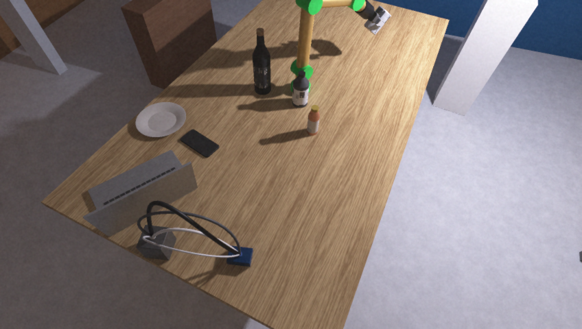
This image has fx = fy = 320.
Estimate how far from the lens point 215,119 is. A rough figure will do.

1.4 m

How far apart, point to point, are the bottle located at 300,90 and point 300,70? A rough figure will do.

0.1 m

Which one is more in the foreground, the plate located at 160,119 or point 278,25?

The plate located at 160,119

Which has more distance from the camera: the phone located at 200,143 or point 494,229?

Point 494,229

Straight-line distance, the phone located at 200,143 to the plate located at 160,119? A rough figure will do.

0.2 m

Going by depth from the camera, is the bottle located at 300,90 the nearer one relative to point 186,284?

Yep

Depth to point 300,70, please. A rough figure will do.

1.4 m

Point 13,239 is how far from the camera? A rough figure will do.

1.8 m

